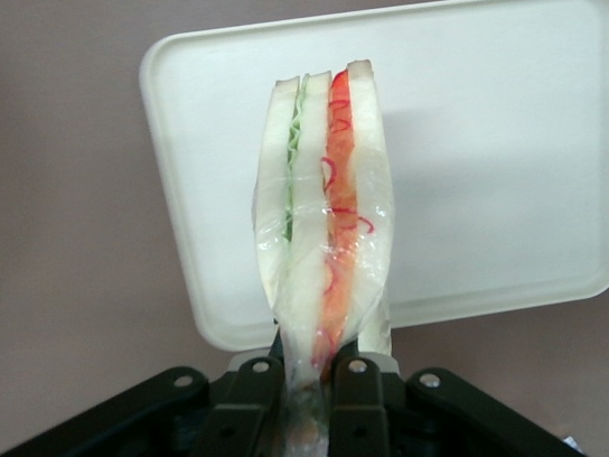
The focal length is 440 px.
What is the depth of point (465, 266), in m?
0.387
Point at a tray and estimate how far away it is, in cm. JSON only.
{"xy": [504, 87], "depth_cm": 35.2}
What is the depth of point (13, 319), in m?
0.375
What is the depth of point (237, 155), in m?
0.353
